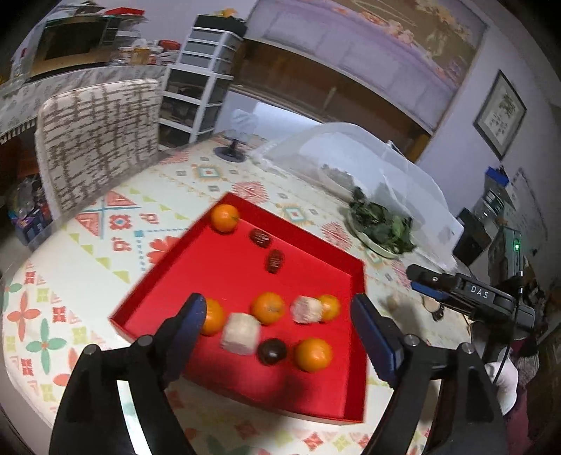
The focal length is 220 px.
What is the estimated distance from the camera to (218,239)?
0.882ft

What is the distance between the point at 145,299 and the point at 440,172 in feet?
5.973

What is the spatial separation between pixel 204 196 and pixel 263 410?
0.303 m

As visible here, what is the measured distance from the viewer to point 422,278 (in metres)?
0.180

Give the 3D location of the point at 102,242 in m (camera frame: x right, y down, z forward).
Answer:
(-0.204, 0.006, 0.188)

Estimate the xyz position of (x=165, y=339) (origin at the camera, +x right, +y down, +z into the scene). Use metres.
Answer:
(-0.045, 0.041, 0.070)

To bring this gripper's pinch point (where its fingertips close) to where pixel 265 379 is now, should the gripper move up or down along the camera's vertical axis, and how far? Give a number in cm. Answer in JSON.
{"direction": "down", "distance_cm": 9.5}

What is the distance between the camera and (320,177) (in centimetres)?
53.1

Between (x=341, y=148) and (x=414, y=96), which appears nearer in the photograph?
(x=341, y=148)

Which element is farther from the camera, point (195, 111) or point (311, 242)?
point (195, 111)

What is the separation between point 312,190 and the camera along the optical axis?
511 millimetres

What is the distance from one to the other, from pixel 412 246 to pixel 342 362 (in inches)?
13.71

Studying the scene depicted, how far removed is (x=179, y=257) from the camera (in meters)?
0.223

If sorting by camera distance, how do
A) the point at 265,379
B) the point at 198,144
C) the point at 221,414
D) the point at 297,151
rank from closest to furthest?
the point at 221,414, the point at 265,379, the point at 198,144, the point at 297,151

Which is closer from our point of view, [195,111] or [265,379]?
[265,379]

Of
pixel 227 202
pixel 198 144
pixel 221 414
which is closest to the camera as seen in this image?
pixel 221 414

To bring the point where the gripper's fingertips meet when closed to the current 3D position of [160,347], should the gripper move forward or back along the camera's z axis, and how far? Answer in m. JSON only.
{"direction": "back", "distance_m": 0.064}

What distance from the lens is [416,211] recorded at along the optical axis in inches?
22.62

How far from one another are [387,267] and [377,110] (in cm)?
134.5

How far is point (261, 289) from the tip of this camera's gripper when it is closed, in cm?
11.6

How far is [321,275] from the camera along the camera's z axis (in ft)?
0.986

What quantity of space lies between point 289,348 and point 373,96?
63.14 inches

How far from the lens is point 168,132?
1.230 meters

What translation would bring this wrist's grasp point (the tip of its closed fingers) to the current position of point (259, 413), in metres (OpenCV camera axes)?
(-0.017, 0.119, 0.010)

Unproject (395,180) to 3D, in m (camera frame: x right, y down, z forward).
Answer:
(0.364, -0.179, 0.585)

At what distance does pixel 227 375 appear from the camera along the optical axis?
0.512 feet

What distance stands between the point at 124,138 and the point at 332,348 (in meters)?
0.633
